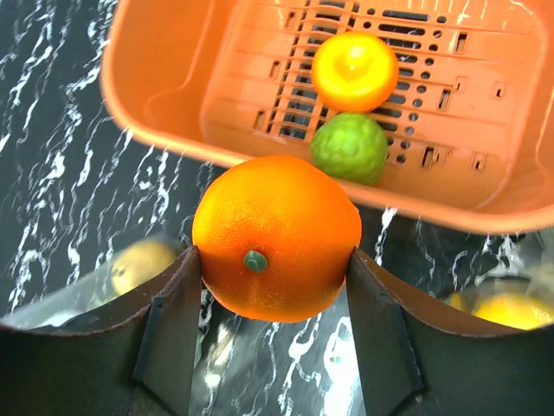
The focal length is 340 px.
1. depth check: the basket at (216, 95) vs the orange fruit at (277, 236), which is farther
Probably the basket.
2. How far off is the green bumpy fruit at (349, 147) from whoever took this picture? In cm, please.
Looks like 30.1cm.
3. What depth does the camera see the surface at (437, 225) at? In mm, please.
The depth is 361mm.
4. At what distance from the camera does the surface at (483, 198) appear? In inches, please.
Around 13.0in.
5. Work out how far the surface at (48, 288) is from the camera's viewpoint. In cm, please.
Estimated at 49.2cm.
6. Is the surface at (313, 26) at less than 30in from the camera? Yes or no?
Yes
